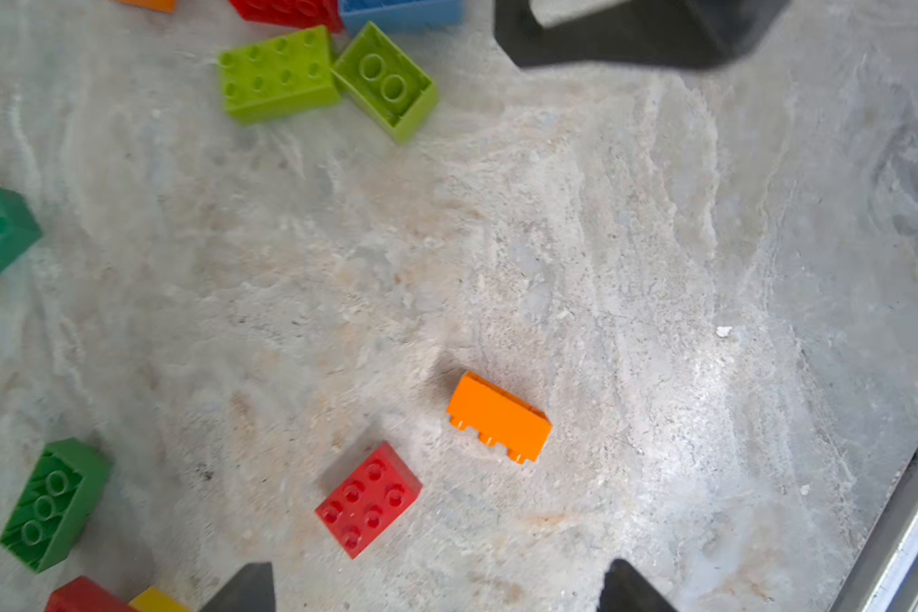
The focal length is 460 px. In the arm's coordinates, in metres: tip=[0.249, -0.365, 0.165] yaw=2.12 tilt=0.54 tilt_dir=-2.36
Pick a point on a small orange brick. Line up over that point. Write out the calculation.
Small orange brick: at (499, 416)
Going straight down, the gripper lands at: (477, 432)
Offset right in the picture ≈ 0.012 m
Offset up in the picture ≈ 0.012 m
Picture right, in the arm's axes = (cos(yaw), sin(yaw)) = (cos(2.12), sin(2.12)) = (-0.522, 0.853)
Picture up, in the arm's axes = (-sin(yaw), cos(yaw)) = (-0.853, -0.522)
Move = offset right * picture right + offset up * picture up = 0.012 * (-0.522, 0.853) + 0.012 * (-0.853, -0.522) = (-0.017, 0.004) m
Goal = tip + move = (0.249, -0.365) + (-0.017, 0.004) = (0.232, -0.361) m
Distance to move = sqrt((-0.017)^2 + 0.004^2) = 0.017 m
Lined up before the move (within 0.02 m)? 0.017 < 0.02, so yes
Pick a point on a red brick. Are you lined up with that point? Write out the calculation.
Red brick: at (367, 498)
Going straight down, the gripper lands at: (477, 432)
Offset right in the picture ≈ -0.055 m
Offset up in the picture ≈ -0.029 m
Picture right, in the arm's axes = (cos(yaw), sin(yaw)) = (cos(2.12), sin(2.12)) = (-0.522, 0.853)
Picture up, in the arm's axes = (-sin(yaw), cos(yaw)) = (-0.853, -0.522)
Move = offset right * picture right + offset up * picture up = -0.055 * (-0.522, 0.853) + (-0.029) * (-0.853, -0.522) = (0.053, -0.032) m
Goal = tip + move = (0.249, -0.365) + (0.053, -0.032) = (0.302, -0.397) m
Distance to move = sqrt(0.053^2 + (-0.032)^2) = 0.062 m
Lined up (within 0.02 m)? 0.062 >= 0.02, so no
